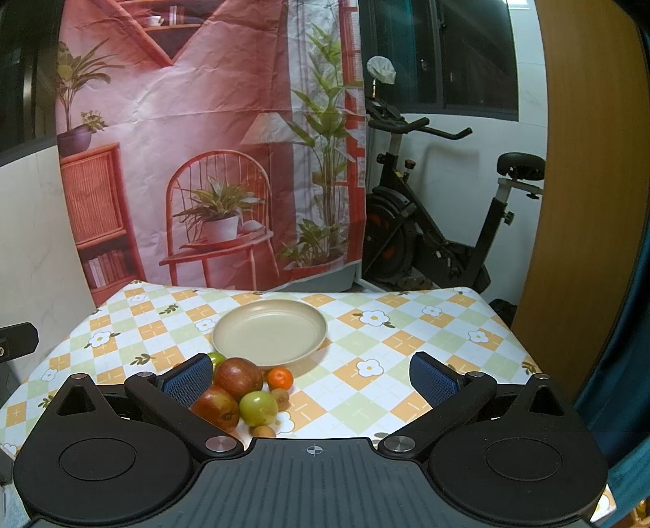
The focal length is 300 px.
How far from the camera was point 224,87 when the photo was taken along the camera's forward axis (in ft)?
2.800

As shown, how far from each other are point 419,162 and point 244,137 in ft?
3.270

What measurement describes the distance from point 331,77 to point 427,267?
970 millimetres

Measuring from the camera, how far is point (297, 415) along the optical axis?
368mm

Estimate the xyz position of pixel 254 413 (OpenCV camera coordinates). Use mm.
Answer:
(-66, 152, 329)

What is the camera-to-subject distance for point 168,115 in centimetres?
79.0

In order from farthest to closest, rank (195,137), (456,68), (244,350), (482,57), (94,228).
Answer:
(456,68) → (482,57) → (195,137) → (94,228) → (244,350)

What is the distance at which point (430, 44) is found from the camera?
1261 mm

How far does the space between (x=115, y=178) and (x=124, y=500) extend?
100.2 cm

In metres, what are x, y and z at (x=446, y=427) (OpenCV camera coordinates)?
(0.032, 0.034, 0.061)

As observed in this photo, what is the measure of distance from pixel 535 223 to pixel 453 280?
1.616 feet

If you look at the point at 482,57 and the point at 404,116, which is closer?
the point at 482,57

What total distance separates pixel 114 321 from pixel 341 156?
109.4 cm

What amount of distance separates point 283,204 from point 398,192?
22.46 inches

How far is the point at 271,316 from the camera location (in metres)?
0.570

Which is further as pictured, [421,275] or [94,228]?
[421,275]

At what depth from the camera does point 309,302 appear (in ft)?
2.073

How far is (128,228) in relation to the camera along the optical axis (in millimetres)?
851

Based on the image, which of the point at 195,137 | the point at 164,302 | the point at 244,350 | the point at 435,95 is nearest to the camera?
the point at 244,350

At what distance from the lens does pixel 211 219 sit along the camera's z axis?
1026 mm

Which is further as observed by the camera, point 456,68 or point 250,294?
point 456,68

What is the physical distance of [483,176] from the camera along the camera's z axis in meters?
1.216

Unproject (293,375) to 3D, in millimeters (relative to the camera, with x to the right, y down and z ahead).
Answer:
(-25, 136, 436)
